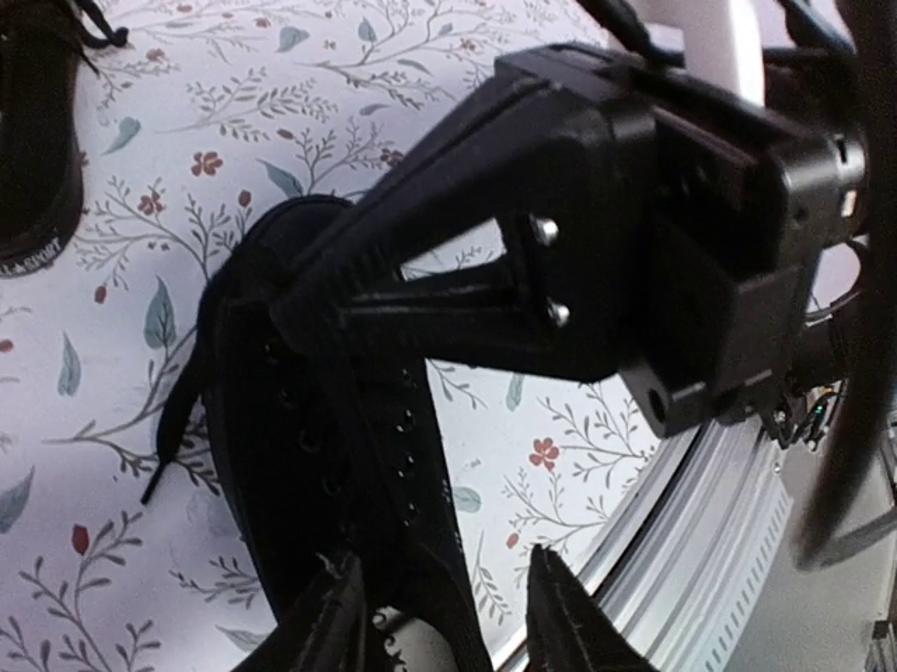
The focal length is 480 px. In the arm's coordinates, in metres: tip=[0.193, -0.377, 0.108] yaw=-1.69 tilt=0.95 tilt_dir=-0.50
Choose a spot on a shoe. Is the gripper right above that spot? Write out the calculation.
Shoe: at (328, 455)
Spot straight below the gripper: (330, 546)
Offset right in the image ≈ -0.012 m
Offset up in the image ≈ 0.033 m
Image right, in the arm's axes = (cos(yaw), sin(yaw)) = (cos(-1.69), sin(-1.69)) = (-0.119, -0.993)
Image up, in the arm's axes = (-sin(yaw), cos(yaw)) = (0.993, -0.119)
Move = offset right · image right + offset up · image up = -0.012 · (-0.119, -0.993) + 0.033 · (0.993, -0.119) = (0.034, 0.008) m
New position = tip + move = (0.193, -0.377) + (0.034, 0.008) = (0.227, -0.369) m
Length of the move = √(0.034² + 0.008²) = 0.035 m
Lined up (within 0.02 m)? 0.035 ≥ 0.02, so no
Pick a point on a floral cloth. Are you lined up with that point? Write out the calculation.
Floral cloth: at (238, 105)
Spot straight below the gripper: (330, 546)
Offset right in the image ≈ -0.078 m
Offset up in the image ≈ 0.214 m
Image right, in the arm's axes = (cos(yaw), sin(yaw)) = (cos(-1.69), sin(-1.69)) = (-0.119, -0.993)
Image up, in the arm's axes = (-sin(yaw), cos(yaw)) = (0.993, -0.119)
Move = offset right · image right + offset up · image up = -0.078 · (-0.119, -0.993) + 0.214 · (0.993, -0.119) = (0.222, 0.052) m
New position = tip + move = (0.193, -0.377) + (0.222, 0.052) = (0.415, -0.325) m
Length of the move = √(0.222² + 0.052²) = 0.228 m
Lined up (within 0.02 m)? 0.228 ≥ 0.02, so no
